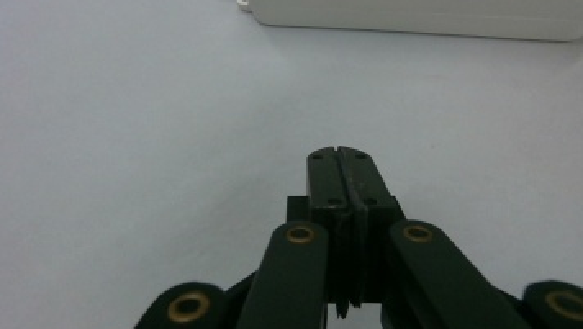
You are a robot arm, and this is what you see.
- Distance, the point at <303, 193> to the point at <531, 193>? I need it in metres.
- 0.091 m or so.
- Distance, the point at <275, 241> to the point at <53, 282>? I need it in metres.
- 0.128 m or so.
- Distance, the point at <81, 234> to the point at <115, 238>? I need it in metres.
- 0.016 m or so.
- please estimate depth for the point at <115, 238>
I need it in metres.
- Roughly 0.155 m.
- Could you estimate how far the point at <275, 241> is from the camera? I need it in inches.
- 2.8 in or so.
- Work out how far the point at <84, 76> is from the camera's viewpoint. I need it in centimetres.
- The point at <84, 76> sits about 19.6 cm away.
